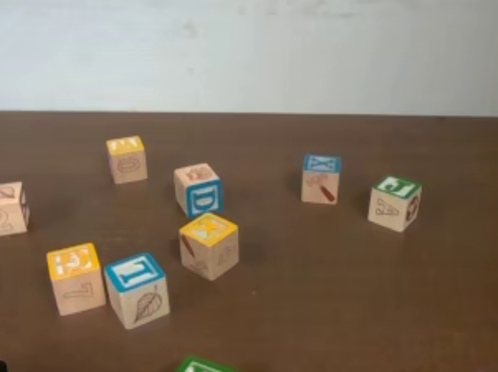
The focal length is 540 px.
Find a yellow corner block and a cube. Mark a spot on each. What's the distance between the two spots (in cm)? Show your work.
Yellow corner block: at (70, 262), depth ≈ 34.2 cm
Cube: at (136, 281), depth ≈ 32.6 cm
Gap in the image plane ≈ 4.7 cm
Depth gap = 34.2 − 32.6 = 1.6 cm
Total distance = √(gap in the image plane² + depth gap²) = √(4.7² + 1.6²) = 5.0 cm
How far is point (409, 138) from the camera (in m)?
0.573
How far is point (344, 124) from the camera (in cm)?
60.2
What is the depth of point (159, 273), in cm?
33.2
